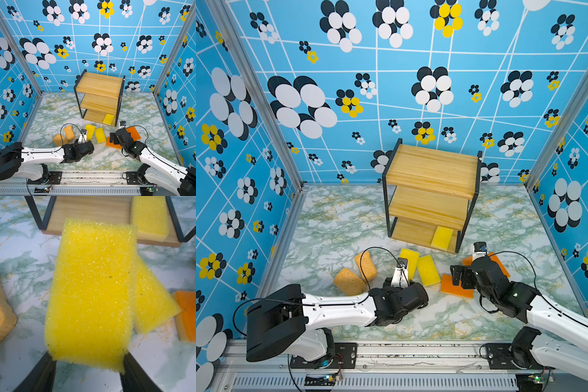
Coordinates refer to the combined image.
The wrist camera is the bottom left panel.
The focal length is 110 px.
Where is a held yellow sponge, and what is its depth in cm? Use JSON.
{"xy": [90, 297], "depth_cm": 8.6}
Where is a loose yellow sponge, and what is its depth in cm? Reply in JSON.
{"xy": [154, 308], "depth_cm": 15.9}
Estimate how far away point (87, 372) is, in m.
0.15
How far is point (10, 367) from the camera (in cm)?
14.7
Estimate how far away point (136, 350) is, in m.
0.16
